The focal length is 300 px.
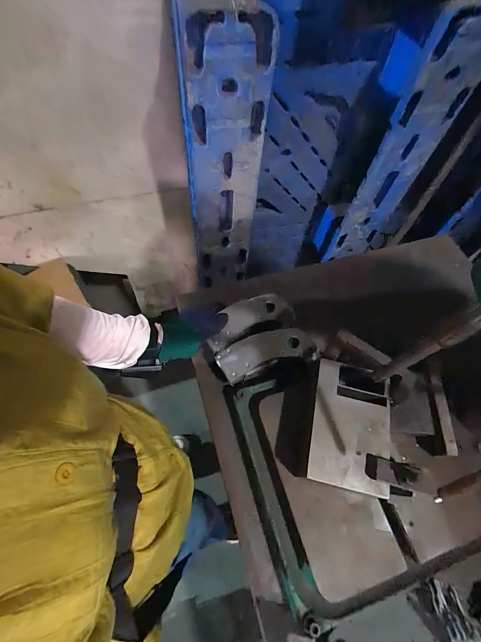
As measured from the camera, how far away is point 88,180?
2.426 feet

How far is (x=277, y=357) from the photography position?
56.5 cm

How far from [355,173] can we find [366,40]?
33.1 centimetres

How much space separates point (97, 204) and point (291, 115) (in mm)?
533

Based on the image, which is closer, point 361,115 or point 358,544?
point 358,544

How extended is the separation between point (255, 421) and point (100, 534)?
36.0 centimetres

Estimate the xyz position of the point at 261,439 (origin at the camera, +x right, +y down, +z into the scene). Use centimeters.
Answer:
(3.8, 21.0, 52.9)

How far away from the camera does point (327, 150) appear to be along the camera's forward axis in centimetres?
77.7

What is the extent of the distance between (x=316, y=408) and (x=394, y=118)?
2.027ft

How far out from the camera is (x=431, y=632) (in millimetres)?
420

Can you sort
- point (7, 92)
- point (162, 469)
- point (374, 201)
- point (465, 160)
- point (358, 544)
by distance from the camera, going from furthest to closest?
point (465, 160) > point (374, 201) > point (7, 92) > point (358, 544) > point (162, 469)

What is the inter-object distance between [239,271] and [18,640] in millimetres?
836

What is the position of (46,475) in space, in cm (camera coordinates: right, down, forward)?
(-12.4, 9.8, 18.9)

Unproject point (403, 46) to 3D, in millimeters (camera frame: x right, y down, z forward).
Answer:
(297, -500, 541)

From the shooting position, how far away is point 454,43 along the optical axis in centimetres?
50.5

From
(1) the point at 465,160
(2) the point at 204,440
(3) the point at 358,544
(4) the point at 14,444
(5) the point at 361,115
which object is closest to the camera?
(4) the point at 14,444

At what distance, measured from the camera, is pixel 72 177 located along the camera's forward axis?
0.71 meters

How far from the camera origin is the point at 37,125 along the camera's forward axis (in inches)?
24.79

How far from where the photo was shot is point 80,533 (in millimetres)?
190

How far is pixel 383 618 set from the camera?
44.5cm

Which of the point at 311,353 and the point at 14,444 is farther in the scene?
the point at 311,353

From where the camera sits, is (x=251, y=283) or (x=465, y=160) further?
(x=465, y=160)

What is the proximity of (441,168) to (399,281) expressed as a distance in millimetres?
321
